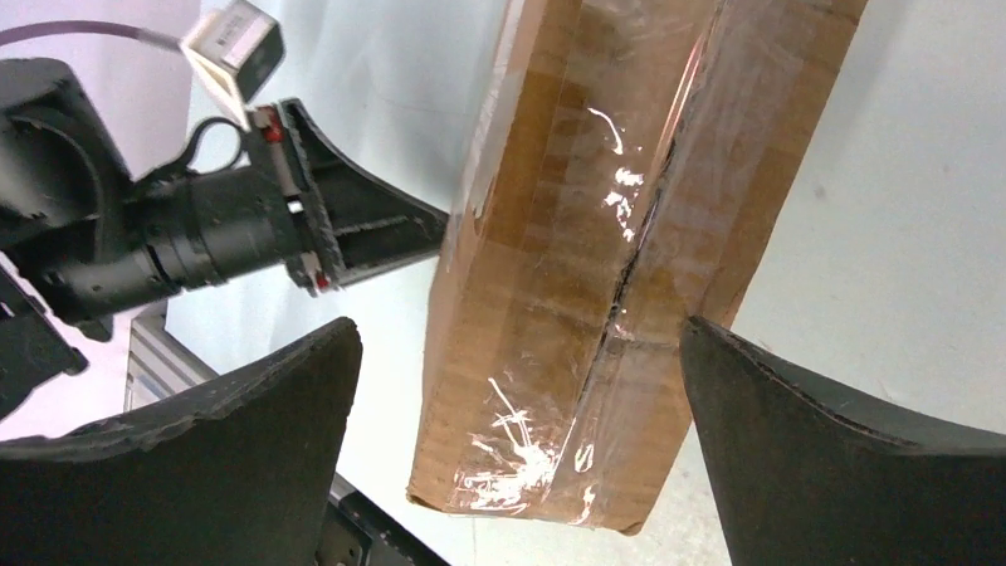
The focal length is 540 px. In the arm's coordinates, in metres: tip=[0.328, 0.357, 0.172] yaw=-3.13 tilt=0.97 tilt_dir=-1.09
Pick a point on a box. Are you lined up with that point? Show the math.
Box: at (669, 59)
Going straight down, the gripper lands at: (517, 330)
Gap right in the picture ~ 0.039 m
Gap up in the picture ~ 0.069 m
Picture right, in the arm's axes = (cos(yaw), sin(yaw)) = (cos(-3.13), sin(-3.13)) = (-1.000, -0.012)
Picture up, in the arm's axes = (-sin(yaw), cos(yaw)) = (0.012, -1.000)
Move = gap right * picture right + gap up * picture up = 0.039 * (-1.000, -0.012) + 0.069 * (0.012, -1.000) = (-0.038, -0.069) m
New position = tip + move = (0.328, 0.357) + (-0.038, -0.069) = (0.290, 0.288) m
Distance to move = sqrt((-0.038)**2 + (-0.069)**2) = 0.079 m
Lined up (within 0.02 m)? 0.079 >= 0.02, so no
